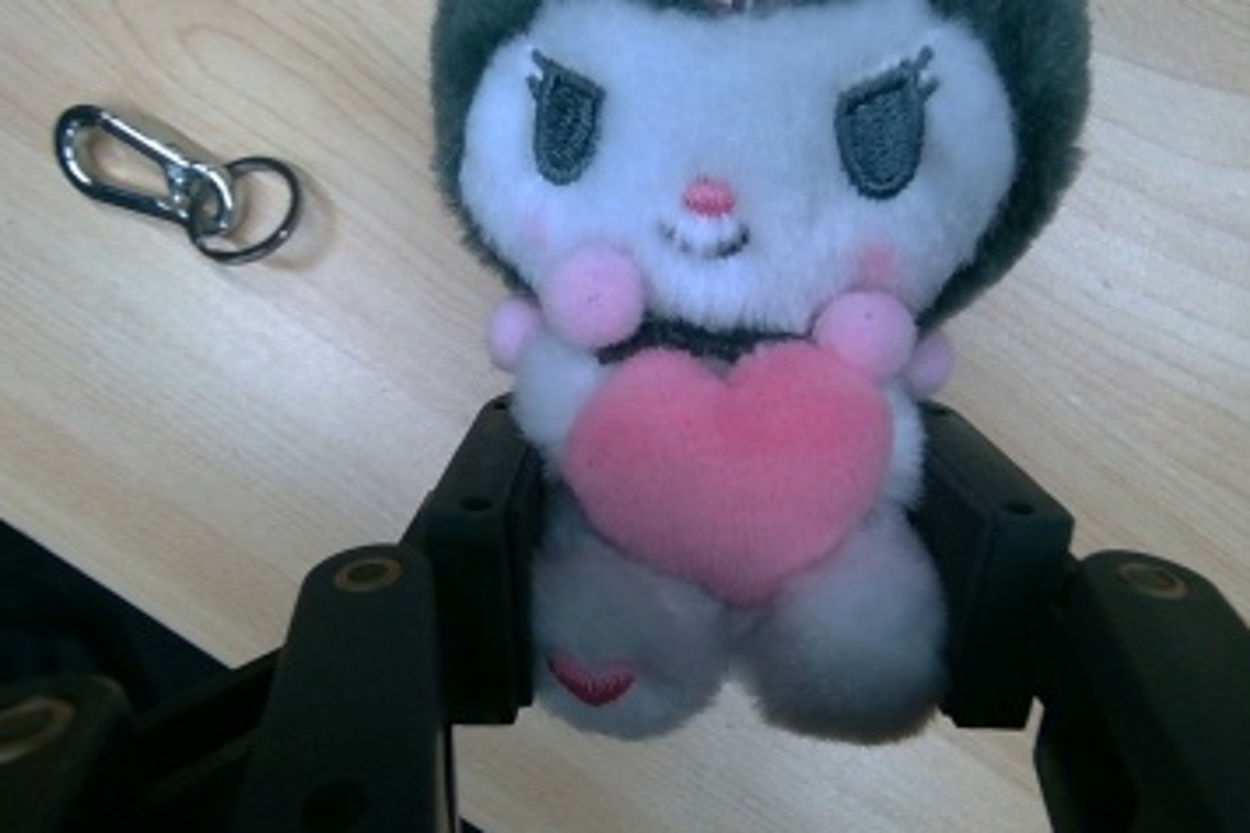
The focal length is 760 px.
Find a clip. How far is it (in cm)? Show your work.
Location: (201, 201)
Edge pixels: (56, 153), (291, 223)
Apparent size = √((291 - 56)² + (223 - 153)²) = 245 px
Physical size ≈ 5.9 cm
Depth = focal length · physical size / apparent size = 760 · 5.9 / 245 = 18.3 cm
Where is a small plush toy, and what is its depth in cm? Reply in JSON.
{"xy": [737, 320], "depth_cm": 7.8}
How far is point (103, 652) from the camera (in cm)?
23.5
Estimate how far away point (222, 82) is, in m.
0.19
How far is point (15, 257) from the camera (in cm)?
19.8
